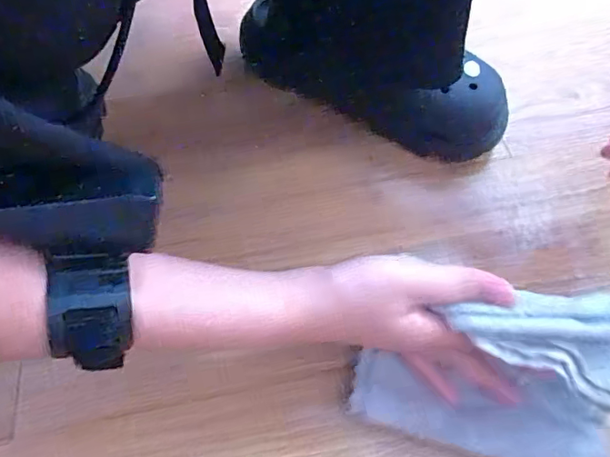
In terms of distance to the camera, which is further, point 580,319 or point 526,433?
point 526,433

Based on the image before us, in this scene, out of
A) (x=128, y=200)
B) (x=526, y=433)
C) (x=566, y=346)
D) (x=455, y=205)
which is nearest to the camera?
(x=128, y=200)

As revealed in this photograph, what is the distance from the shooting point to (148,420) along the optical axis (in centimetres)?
32.3

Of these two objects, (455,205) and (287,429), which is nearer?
(287,429)

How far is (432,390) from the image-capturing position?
0.323m

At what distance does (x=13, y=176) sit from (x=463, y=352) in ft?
0.872

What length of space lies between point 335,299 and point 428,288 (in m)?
0.049

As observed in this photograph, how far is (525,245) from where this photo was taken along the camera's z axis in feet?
1.307

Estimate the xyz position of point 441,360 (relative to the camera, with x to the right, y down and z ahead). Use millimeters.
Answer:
(86, 83, 324)

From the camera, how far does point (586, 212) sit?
40.9 cm

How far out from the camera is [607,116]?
0.454 m

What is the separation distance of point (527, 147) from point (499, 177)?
0.046m

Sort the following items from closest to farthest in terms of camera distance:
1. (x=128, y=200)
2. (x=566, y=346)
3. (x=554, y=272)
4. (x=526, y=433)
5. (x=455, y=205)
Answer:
(x=128, y=200) < (x=566, y=346) < (x=526, y=433) < (x=554, y=272) < (x=455, y=205)

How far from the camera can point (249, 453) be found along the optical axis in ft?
1.035

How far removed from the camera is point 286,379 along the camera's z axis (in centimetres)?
32.4

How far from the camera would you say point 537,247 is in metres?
0.398

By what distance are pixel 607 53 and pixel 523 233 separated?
254mm

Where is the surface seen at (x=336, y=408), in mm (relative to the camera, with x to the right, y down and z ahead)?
(20, 112, 323)

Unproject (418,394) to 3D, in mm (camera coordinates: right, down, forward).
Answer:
(71, 104, 323)

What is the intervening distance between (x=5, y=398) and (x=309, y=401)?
0.200m

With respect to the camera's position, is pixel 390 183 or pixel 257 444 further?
pixel 390 183

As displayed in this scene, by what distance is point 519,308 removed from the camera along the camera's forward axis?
10.47 inches

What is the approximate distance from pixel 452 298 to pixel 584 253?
0.602 ft
